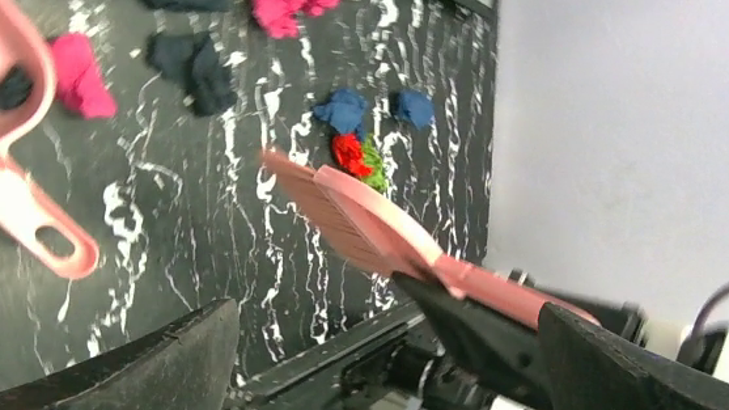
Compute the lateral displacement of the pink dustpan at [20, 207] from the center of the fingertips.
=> left: 8.1 inches
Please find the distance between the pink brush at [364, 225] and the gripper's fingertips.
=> about 4.6 inches
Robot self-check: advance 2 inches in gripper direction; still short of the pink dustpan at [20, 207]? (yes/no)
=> yes
